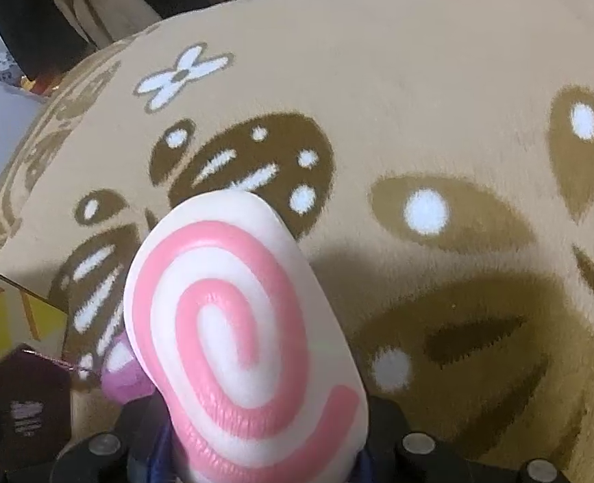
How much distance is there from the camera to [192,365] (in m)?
0.086

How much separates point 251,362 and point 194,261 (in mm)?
27

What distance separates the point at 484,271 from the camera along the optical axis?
195mm

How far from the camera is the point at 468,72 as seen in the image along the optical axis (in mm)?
256

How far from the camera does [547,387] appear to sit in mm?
160

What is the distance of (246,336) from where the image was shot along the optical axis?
8.5 centimetres

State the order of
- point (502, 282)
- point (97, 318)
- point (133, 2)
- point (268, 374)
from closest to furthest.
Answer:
point (268, 374) < point (502, 282) < point (97, 318) < point (133, 2)

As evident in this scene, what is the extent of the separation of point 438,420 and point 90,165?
1.137 feet

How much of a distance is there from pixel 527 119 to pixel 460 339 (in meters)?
0.141

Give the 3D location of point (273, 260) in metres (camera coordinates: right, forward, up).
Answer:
(-0.005, 0.094, -0.004)

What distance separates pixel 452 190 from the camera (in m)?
0.220

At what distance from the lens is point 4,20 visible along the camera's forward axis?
787mm

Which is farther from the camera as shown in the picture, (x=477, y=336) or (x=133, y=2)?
(x=133, y=2)

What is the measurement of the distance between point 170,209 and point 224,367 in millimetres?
220

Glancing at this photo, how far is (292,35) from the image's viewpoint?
0.341 m

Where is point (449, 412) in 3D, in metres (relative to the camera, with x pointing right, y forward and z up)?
(0.071, 0.172, -0.077)

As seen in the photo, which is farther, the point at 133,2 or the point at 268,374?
the point at 133,2

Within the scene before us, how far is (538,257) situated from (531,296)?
21 mm

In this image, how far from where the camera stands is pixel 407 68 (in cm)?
27.5

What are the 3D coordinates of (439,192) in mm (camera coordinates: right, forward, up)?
(78, 222, 27)

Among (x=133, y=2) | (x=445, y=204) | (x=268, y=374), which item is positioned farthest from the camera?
(x=133, y=2)

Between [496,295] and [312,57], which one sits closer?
[496,295]

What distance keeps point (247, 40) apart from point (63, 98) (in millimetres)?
316
